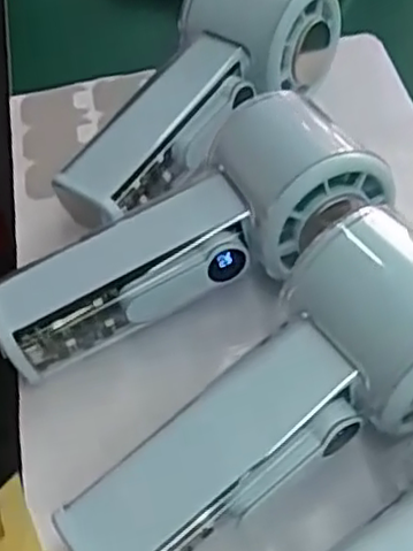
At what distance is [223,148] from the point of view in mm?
301

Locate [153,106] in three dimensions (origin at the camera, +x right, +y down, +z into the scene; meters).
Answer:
(-0.023, -0.074, 0.338)

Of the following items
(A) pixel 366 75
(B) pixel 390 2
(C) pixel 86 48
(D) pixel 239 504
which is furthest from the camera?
(C) pixel 86 48

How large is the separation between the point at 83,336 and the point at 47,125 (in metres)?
0.147

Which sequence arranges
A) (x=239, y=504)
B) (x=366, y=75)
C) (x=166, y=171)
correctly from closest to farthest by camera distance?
(x=239, y=504), (x=166, y=171), (x=366, y=75)

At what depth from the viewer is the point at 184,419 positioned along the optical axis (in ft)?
0.803

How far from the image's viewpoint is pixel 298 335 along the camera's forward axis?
24.9 centimetres

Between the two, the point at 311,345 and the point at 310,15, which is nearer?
the point at 311,345

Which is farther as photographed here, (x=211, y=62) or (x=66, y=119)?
(x=66, y=119)

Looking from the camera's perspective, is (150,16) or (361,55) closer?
(361,55)

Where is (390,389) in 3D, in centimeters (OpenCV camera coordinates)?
(5.6, 3.5, 22.8)

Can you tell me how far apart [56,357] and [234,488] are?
0.095 metres

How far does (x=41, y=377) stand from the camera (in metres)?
0.287

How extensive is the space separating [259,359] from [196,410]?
0.027 meters

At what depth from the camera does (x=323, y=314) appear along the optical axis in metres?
0.246

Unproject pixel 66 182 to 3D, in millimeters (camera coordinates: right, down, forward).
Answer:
(-58, -38, 322)

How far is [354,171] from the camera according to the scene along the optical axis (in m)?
0.275

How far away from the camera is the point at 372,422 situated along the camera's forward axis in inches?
9.49

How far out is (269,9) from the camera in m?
0.338

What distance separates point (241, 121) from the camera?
29.8 centimetres

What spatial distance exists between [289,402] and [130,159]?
134 millimetres

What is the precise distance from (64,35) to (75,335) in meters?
0.334

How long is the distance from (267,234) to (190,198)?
0.039 m
